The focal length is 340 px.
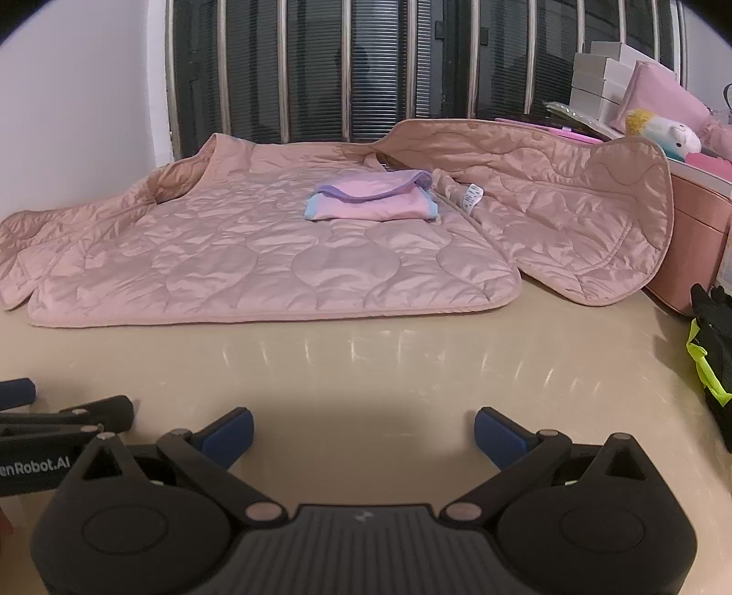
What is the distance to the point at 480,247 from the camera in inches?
11.92

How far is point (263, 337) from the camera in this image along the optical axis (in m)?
0.209

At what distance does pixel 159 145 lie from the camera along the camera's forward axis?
0.683 meters

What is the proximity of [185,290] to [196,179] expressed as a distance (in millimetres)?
439

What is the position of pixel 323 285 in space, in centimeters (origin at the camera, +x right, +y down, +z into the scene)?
(-3.2, -3.3, 24.6)

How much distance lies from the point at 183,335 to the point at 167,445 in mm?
155

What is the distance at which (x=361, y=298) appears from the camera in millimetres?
235

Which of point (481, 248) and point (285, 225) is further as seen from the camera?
point (285, 225)

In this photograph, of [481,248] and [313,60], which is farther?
[313,60]

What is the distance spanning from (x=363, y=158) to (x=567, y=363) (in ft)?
1.888

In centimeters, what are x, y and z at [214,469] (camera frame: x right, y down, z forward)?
(-3.5, 3.2, 6.9)

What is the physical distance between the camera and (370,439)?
15.3cm

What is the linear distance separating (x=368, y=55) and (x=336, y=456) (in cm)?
76.3

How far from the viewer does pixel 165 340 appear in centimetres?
20.6

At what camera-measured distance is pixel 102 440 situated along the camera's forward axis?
66 mm

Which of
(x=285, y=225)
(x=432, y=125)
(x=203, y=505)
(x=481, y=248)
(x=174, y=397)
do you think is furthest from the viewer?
(x=432, y=125)

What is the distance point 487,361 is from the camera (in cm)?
19.3

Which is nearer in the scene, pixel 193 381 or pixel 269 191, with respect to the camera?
pixel 193 381

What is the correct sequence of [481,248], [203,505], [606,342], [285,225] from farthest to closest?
[285,225] > [481,248] > [606,342] > [203,505]

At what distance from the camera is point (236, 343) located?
20.3 cm

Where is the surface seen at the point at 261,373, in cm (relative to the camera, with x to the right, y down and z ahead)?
(-6.0, 2.4, 18.5)

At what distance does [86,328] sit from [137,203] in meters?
0.317
